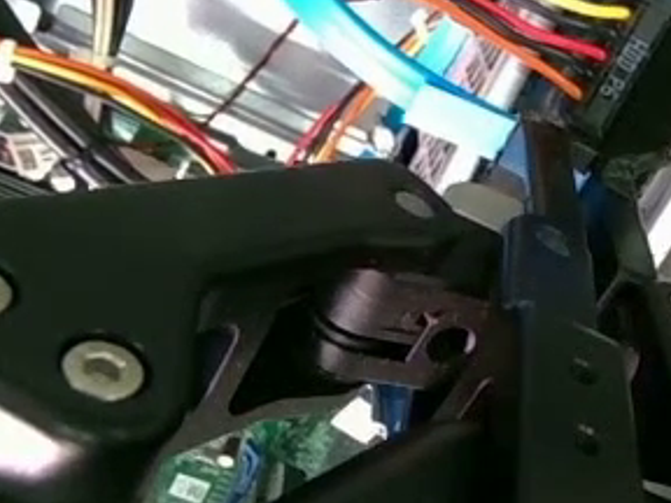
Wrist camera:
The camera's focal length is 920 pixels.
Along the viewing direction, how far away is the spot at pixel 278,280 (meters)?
0.098 meters

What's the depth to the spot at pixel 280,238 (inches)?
3.9 inches

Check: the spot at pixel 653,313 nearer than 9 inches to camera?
Yes

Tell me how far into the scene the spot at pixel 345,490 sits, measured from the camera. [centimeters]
7.7 centimeters

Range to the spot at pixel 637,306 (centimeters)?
11.8 centimeters

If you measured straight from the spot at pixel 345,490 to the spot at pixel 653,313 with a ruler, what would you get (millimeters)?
56 millimeters

